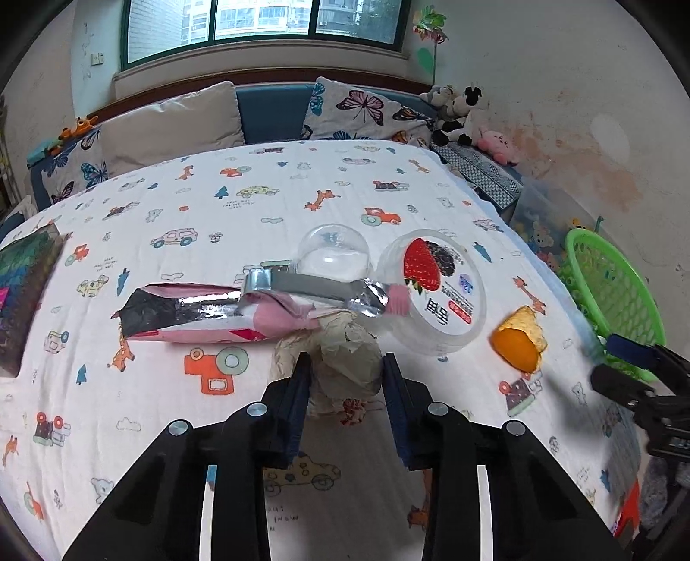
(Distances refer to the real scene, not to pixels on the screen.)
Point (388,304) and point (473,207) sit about 286 millimetres from each other.
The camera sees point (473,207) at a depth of 333 millimetres.
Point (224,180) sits 305 millimetres from the camera.
